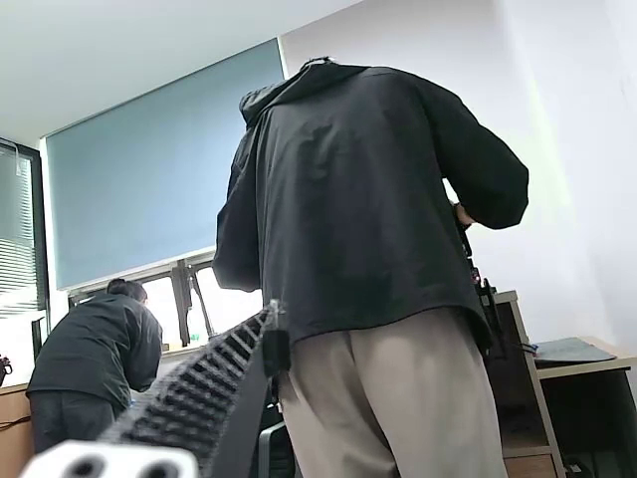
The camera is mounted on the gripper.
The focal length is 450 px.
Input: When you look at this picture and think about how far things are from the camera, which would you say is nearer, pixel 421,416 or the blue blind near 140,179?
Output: The nearer one is pixel 421,416.
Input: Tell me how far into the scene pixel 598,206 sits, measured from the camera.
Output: Somewhere near 1.70 m.
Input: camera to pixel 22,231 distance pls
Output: 2.89 m or so.
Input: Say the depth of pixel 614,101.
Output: Looks like 1.67 m.
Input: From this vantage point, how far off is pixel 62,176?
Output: 2.92 m from the camera.
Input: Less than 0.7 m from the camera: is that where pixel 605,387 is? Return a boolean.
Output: False
